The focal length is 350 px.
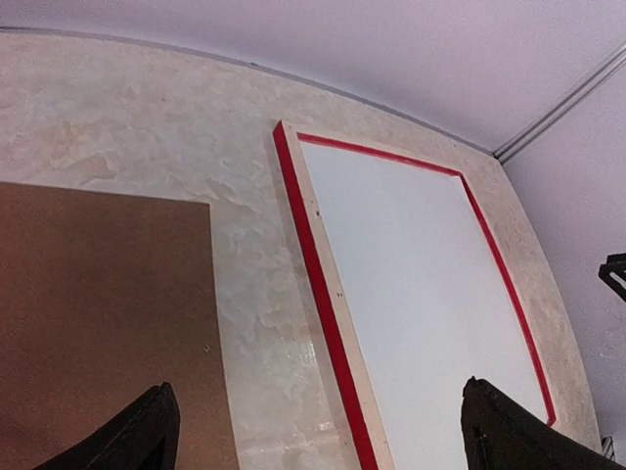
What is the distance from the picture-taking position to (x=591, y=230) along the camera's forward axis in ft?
1.923

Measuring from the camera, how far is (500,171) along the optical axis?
693mm

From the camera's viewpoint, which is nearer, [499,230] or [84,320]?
[84,320]

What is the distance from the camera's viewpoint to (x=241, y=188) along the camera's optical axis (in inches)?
11.82

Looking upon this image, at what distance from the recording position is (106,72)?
28.2 cm

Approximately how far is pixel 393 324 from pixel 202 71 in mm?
339

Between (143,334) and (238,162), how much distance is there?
0.179 meters

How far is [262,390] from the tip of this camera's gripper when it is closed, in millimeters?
144

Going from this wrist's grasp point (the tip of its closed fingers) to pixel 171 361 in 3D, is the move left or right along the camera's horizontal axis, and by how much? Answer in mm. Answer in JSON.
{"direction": "left", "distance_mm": 93}

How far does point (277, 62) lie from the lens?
1.439ft

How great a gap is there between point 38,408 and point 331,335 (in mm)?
217

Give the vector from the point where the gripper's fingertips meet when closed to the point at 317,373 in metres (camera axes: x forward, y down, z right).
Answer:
(0.156, 0.054, 0.001)

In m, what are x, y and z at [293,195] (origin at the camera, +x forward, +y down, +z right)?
(0.316, -0.037, -0.018)

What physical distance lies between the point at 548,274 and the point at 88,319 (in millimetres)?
735

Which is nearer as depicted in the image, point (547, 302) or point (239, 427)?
point (239, 427)

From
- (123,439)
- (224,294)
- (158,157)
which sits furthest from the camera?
(158,157)

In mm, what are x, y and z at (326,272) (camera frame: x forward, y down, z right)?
(280, 30, 10)

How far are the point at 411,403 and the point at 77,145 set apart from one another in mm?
360

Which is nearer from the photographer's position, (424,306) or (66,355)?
(66,355)

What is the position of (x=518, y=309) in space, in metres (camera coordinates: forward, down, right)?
(0.432, 0.107, 0.296)

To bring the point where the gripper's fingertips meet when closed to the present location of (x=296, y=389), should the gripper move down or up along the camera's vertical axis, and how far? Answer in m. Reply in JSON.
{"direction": "down", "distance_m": 0.061}

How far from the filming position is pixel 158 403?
0.275 ft

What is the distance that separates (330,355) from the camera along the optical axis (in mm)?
263

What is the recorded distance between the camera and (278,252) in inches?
11.32

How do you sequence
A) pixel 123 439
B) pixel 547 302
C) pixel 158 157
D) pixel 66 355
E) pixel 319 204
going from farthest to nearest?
1. pixel 547 302
2. pixel 319 204
3. pixel 158 157
4. pixel 66 355
5. pixel 123 439

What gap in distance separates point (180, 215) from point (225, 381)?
0.128 m

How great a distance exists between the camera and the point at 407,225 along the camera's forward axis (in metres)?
0.393
